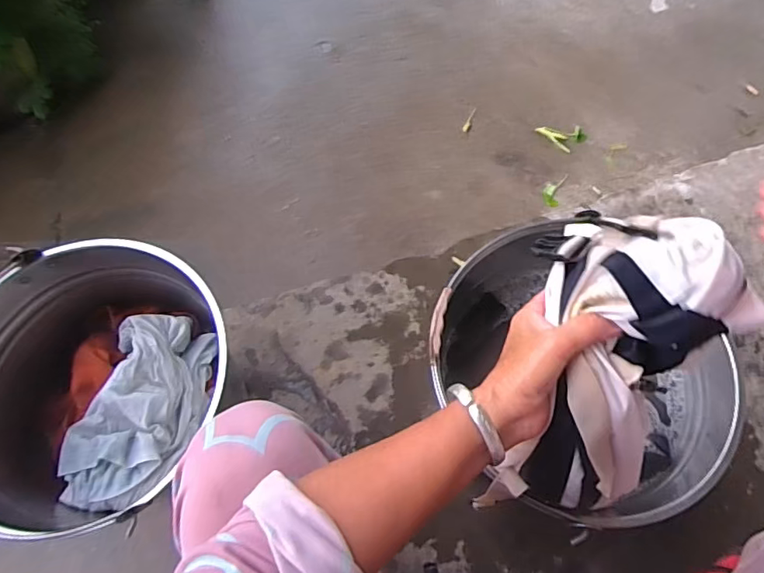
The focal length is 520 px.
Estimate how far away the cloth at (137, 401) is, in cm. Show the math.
Endpoints: (186, 315), (87, 511)
True size ≈ 27.3 cm
Size in the image = sqrt((186 - 87)^2 + (511 - 315)^2) = 220 px
Depth = focal length * true size / size in the image = 520 * 27.3 / 220 = 64.5 cm
